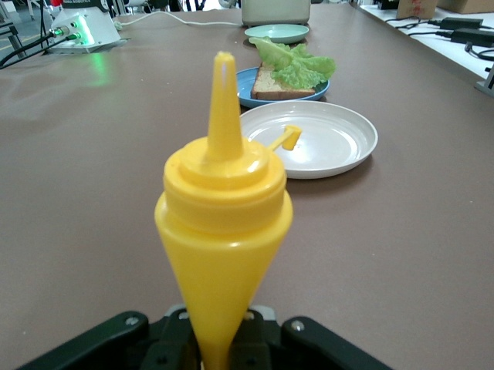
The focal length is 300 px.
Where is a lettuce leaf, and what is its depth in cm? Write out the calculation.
Position in the image: (301, 69)
Endpoints: (258, 49), (329, 77)
Size in pixels = sqrt((329 - 258)^2 + (77 - 49)^2) = 76 px
True size: about 15.0 cm
Depth = focal length * true size / size in pixels = 300 * 15.0 / 76 = 59.2 cm
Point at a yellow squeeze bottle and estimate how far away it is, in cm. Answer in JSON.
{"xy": [224, 213], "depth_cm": 7.9}
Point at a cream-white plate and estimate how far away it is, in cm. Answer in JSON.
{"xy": [338, 138], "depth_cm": 42.1}
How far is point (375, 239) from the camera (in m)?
0.284
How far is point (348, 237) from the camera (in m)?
0.288
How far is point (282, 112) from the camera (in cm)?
47.7
